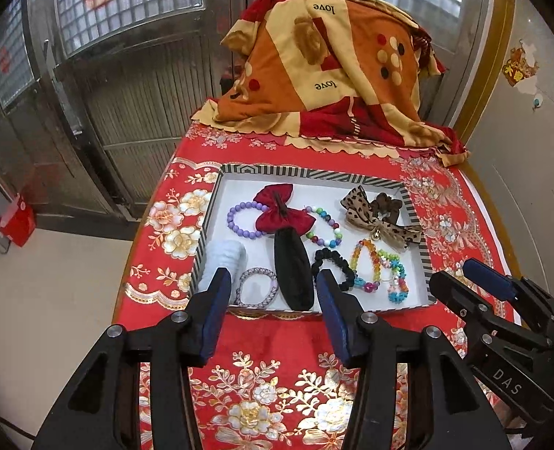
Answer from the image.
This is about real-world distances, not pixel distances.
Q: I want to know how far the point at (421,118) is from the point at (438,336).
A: That's roughly 935 mm.
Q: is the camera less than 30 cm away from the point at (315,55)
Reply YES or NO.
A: NO
